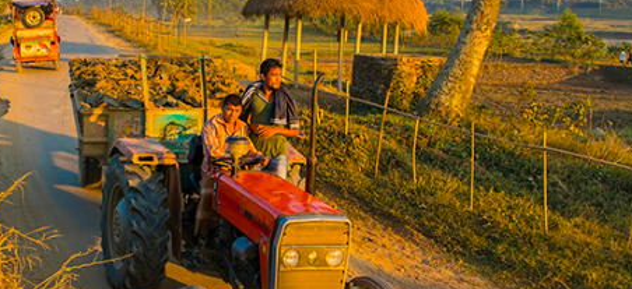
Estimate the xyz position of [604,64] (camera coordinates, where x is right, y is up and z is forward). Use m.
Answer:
(10.70, 3.04, 26.00)

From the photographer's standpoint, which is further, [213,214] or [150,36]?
[150,36]

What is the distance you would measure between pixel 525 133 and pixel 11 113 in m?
9.65

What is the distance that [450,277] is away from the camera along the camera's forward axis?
21.4 feet

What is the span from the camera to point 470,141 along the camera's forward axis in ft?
33.1

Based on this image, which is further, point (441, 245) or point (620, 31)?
point (620, 31)

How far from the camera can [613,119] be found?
16.3 m

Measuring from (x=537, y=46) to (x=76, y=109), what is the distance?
83.5 ft

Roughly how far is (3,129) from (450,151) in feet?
25.8

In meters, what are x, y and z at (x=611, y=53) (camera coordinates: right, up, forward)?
(12.34, 3.90, 29.30)

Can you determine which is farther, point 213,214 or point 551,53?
point 551,53

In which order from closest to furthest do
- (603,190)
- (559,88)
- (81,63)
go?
(603,190), (81,63), (559,88)

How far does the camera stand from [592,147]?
961 centimetres

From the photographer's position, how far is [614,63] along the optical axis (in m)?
27.4

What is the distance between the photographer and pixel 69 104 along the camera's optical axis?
13957 mm

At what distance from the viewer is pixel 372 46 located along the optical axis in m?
38.9

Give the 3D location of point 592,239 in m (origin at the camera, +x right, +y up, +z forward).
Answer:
(2.80, -0.97, 7.19)

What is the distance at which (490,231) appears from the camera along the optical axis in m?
7.41

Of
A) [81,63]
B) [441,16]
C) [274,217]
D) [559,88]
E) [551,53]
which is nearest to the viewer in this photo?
[274,217]

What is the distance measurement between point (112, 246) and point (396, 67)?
8954mm

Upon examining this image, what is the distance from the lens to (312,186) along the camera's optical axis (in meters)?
4.67

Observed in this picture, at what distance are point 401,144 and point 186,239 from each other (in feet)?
18.2

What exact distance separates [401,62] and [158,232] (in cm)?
958
